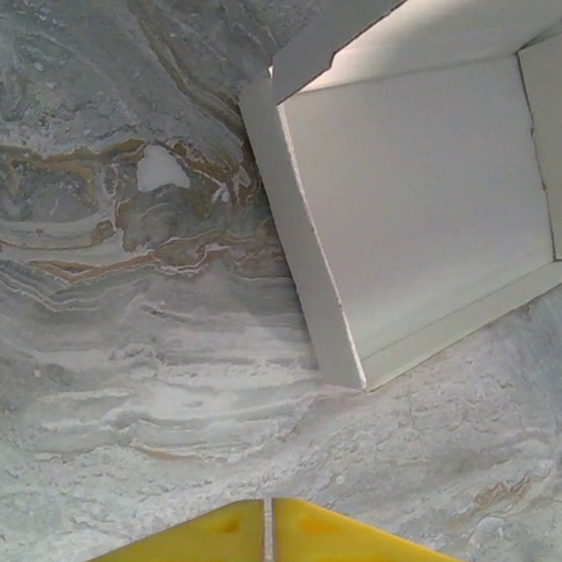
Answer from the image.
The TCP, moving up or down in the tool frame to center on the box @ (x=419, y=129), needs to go 4.5 cm up.
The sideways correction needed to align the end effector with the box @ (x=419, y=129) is 8.0 cm to the right.
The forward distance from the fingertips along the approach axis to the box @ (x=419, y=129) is 22.5 cm.
